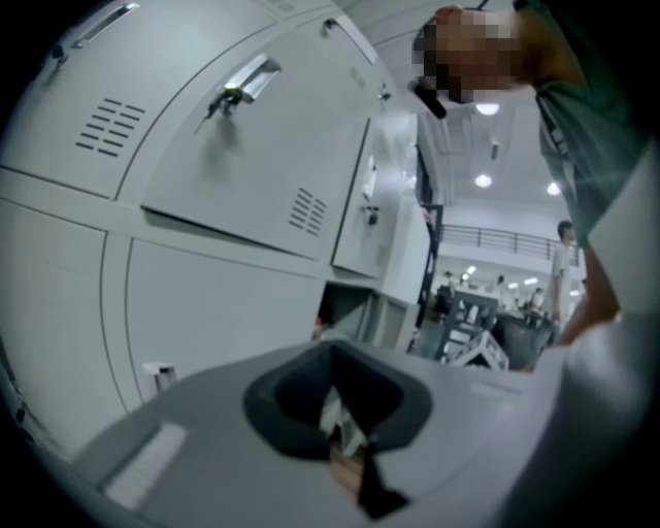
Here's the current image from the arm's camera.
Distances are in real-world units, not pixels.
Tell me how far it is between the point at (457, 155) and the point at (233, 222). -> Around 6009 mm, point to point.
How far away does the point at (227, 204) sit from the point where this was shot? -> Somewhere near 149 mm.
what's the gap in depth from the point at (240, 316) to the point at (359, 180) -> 122 mm, approximately.
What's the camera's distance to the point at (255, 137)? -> 151 mm, roughly.
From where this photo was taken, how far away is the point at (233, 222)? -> Roughly 159 mm from the viewpoint.
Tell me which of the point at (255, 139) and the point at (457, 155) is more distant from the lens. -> I think the point at (457, 155).
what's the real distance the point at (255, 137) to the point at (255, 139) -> Just about 3 mm.
